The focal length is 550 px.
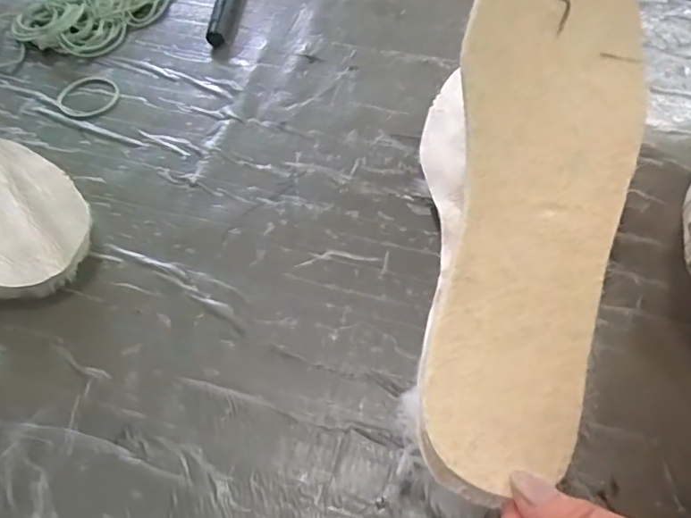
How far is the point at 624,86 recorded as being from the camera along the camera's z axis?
0.278 meters

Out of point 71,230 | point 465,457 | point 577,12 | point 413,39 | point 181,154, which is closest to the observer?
point 465,457

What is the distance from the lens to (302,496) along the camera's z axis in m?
0.246

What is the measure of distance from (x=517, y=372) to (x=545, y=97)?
134 millimetres

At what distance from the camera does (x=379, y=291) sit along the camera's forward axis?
1.005 feet

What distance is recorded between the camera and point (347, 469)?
253mm

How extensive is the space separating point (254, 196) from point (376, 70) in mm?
143

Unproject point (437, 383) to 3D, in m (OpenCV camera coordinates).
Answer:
(0.038, 0.051, 0.228)

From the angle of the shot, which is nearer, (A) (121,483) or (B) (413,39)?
(A) (121,483)

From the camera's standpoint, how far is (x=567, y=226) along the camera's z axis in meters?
0.257

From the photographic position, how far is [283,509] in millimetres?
243

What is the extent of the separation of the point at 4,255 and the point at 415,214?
0.232 metres

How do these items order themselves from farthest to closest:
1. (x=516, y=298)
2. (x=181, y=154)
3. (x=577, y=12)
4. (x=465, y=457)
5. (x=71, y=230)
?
(x=181, y=154) > (x=71, y=230) > (x=577, y=12) > (x=516, y=298) > (x=465, y=457)

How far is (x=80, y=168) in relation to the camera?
0.361 meters

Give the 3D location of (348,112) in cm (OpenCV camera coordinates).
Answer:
(0.2, -10.2, 38.4)

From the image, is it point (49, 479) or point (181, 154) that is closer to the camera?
point (49, 479)

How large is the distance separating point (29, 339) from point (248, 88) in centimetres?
22.0

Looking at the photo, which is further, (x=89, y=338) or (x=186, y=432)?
(x=89, y=338)

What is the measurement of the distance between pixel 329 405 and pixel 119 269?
14.8 cm

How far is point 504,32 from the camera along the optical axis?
0.264 meters

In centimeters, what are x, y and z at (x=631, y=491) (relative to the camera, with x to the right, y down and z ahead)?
(12.5, 10.2, 24.2)

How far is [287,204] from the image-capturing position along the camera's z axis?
340 mm

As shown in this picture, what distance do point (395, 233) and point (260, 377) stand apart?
11.5cm
